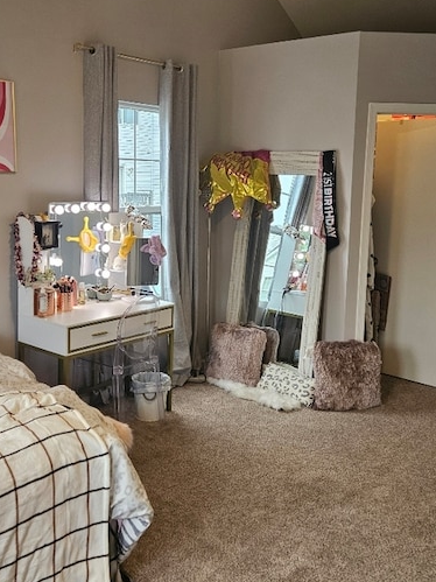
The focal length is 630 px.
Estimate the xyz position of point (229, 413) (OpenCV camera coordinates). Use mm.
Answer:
(68, 745, 3857)

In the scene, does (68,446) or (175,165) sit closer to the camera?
(68,446)

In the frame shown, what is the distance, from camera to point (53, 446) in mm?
2035

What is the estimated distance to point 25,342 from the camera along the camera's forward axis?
3444mm

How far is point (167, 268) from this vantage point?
4151mm

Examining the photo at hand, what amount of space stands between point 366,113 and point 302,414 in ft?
6.28

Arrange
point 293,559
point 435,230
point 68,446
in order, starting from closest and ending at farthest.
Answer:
point 68,446
point 293,559
point 435,230

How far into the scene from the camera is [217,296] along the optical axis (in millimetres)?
4690

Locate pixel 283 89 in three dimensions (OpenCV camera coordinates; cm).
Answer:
(44, -136, 420)

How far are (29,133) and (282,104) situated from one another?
173 cm

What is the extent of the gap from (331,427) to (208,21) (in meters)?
2.82

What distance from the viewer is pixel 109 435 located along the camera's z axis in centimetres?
217

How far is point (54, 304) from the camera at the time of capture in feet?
11.2

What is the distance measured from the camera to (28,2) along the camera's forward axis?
3.26 m

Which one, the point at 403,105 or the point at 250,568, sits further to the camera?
the point at 403,105

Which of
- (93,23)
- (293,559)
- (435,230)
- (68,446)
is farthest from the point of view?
(435,230)

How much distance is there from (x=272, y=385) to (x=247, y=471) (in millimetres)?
1129

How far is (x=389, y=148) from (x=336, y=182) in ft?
2.51

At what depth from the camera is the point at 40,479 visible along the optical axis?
1951 mm

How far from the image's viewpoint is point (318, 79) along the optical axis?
13.2ft

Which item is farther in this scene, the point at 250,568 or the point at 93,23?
the point at 93,23

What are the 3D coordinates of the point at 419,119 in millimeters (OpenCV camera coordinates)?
(1412, -1204, 4374)

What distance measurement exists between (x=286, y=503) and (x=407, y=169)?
2599 millimetres
